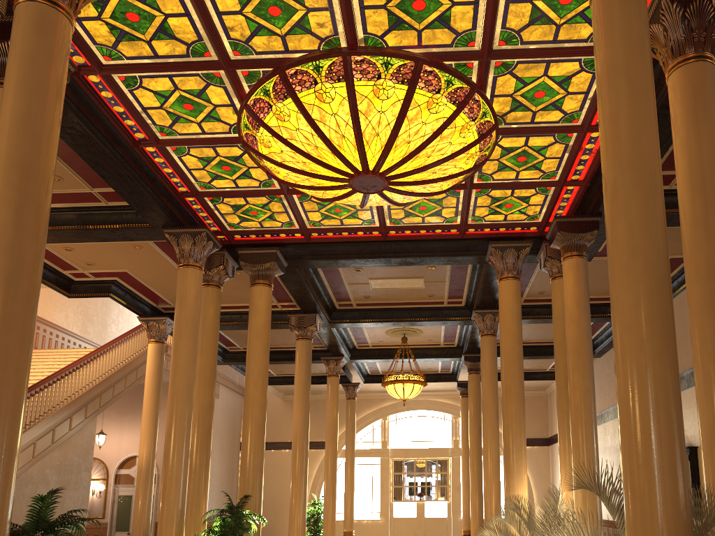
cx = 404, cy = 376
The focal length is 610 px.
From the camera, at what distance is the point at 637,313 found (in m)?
3.51

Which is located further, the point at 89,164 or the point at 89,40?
the point at 89,164

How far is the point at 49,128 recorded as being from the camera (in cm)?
402

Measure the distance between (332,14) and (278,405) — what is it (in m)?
21.5

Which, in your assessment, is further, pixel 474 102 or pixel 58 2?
pixel 474 102

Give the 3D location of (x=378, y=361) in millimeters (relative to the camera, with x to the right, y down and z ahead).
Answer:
(-796, -434, 17618)

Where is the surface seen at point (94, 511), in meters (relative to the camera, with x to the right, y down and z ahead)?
(-9.64, 4.24, 18.96)

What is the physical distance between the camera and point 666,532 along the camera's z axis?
325 centimetres

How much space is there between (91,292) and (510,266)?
807 cm

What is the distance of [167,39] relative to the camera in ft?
18.3

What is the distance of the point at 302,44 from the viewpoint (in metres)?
5.65

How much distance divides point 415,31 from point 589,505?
5892 mm

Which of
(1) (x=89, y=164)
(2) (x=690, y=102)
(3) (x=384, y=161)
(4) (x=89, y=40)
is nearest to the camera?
(2) (x=690, y=102)

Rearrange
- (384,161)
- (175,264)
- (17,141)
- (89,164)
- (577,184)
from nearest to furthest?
1. (17,141)
2. (384,161)
3. (89,164)
4. (577,184)
5. (175,264)

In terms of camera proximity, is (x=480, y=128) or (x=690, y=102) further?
(x=480, y=128)

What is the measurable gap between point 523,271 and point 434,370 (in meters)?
9.20

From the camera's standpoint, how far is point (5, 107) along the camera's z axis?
3.92 m

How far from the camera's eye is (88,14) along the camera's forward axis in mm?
5273

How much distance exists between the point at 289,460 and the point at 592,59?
21.6 metres

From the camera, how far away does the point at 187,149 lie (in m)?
7.34

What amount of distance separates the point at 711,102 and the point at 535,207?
4320mm

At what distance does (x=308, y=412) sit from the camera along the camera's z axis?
12742 mm

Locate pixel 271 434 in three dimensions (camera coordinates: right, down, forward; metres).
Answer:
(-5.62, 2.46, 25.62)
